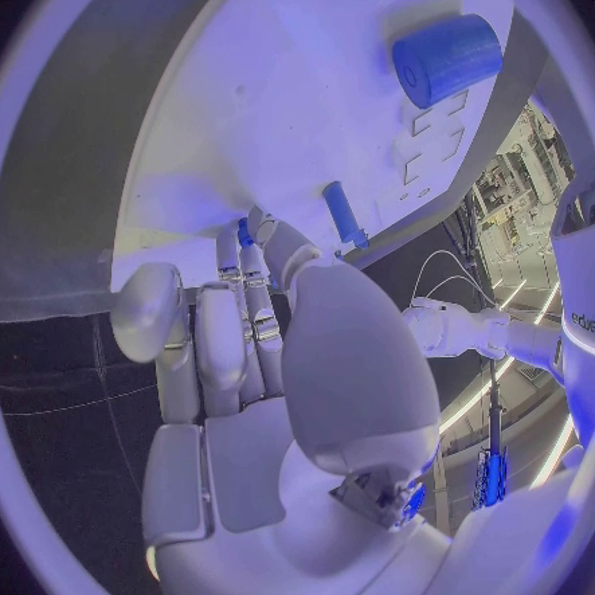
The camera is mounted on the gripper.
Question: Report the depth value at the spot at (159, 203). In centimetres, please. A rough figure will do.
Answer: The spot at (159, 203) sits about 9 cm away.

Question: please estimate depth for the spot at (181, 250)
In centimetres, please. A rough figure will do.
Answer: Its depth is about 15 cm.

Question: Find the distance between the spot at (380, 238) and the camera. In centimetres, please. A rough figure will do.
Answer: 41 cm, roughly.

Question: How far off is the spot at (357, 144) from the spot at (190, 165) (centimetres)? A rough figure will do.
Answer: Estimated: 12 cm.

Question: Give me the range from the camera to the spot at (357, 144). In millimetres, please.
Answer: 114 mm or so.

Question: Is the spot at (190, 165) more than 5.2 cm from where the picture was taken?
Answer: yep

